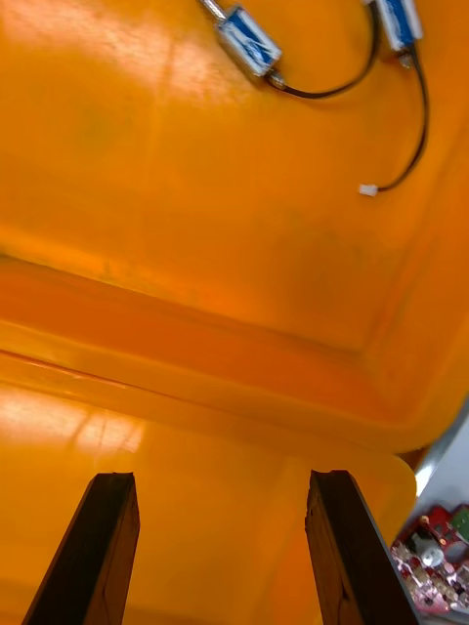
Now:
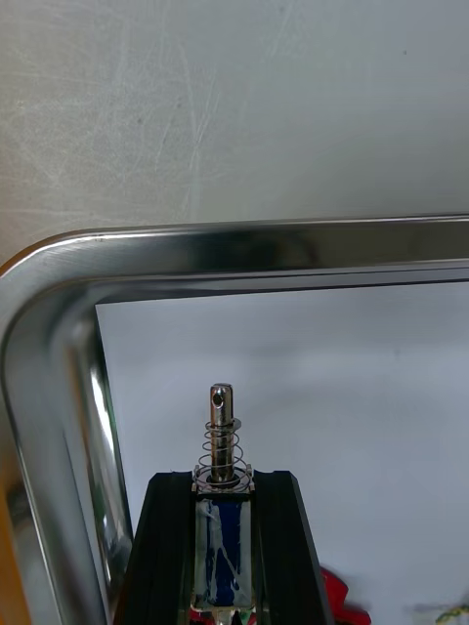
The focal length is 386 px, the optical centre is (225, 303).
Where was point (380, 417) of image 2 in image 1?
out of view
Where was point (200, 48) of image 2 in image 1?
out of view
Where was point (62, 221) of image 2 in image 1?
out of view
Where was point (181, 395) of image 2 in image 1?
out of view
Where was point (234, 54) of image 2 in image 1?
out of view
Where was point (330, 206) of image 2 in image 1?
out of view
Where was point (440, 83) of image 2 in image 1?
out of view
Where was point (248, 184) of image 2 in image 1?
out of view
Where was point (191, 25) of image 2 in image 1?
out of view
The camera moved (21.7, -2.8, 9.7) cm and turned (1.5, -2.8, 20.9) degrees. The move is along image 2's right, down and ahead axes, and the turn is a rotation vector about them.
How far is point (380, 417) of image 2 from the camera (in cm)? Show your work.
Same point in image 1: out of view, so can't triangulate
Estimated depth ≈ 14.1 cm
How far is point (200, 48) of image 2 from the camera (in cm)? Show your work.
Same point in image 1: out of view, so can't triangulate
Estimated depth ≈ 10.6 cm
